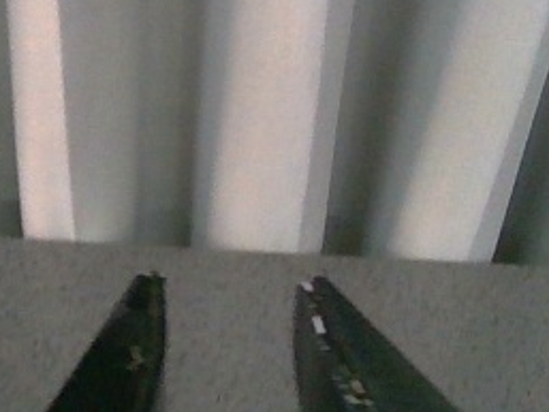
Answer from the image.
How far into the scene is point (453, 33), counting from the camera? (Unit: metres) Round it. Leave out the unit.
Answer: 0.45
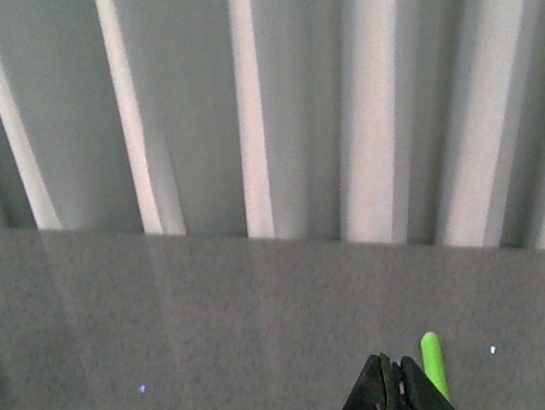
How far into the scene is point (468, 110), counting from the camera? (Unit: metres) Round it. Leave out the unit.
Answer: 0.55
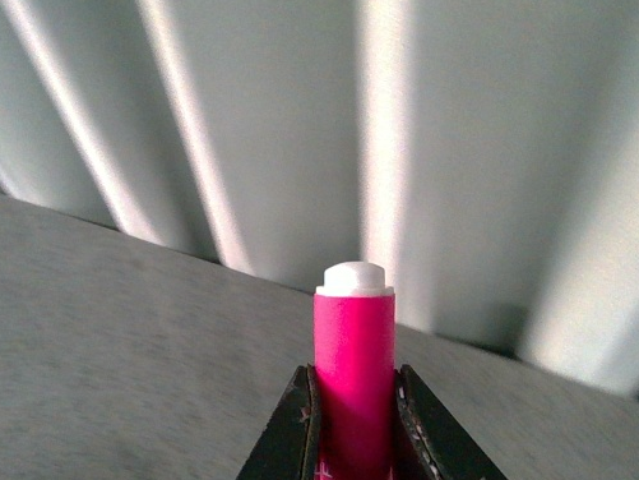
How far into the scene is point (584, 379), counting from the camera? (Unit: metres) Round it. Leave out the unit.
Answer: 0.36
